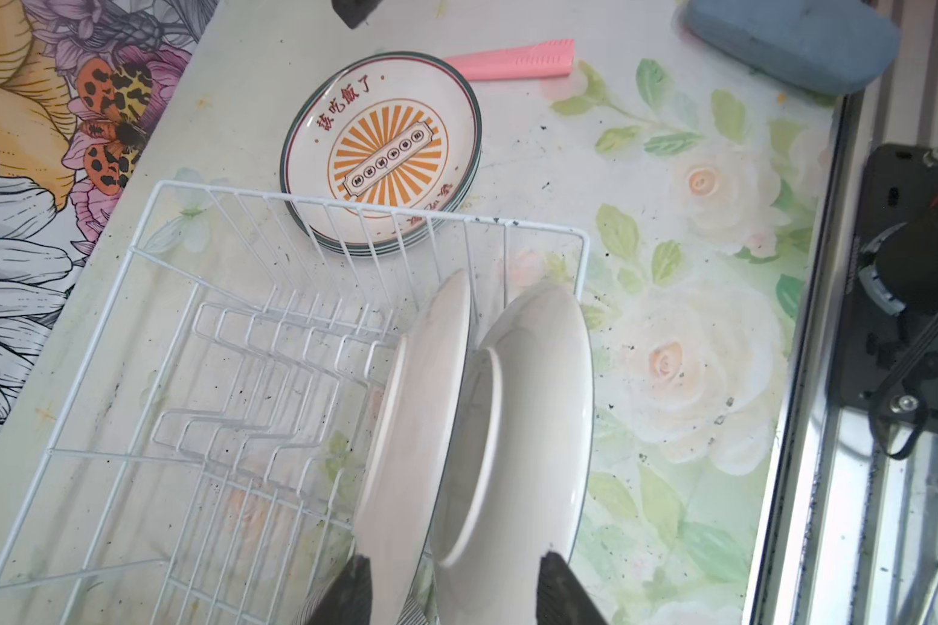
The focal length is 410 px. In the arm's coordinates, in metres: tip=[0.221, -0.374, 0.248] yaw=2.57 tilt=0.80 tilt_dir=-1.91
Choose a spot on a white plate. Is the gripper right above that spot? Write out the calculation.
White plate: pixel (508, 509)
Where the gripper would land: (493, 544)
Offset right in the picture ≈ 0.006 m
Offset up in the picture ≈ 0.012 m
Picture right, in the arm's axes = (cos(yaw), sin(yaw)) = (cos(2.57), sin(2.57)) = (-0.841, 0.541)
Picture up, in the arm's axes = (-sin(yaw), cos(yaw)) = (-0.541, -0.841)
Move = offset right · picture right + offset up · picture up = 0.006 · (-0.841, 0.541) + 0.012 · (-0.541, -0.841) = (-0.012, -0.007) m
Target = tip + move = (0.221, -0.374) + (-0.012, -0.007) = (0.209, -0.381) m
Length of the move = √((-0.012)² + (-0.007)²) = 0.014 m
Lined up (within 0.02 m)? 0.014 < 0.02, so yes
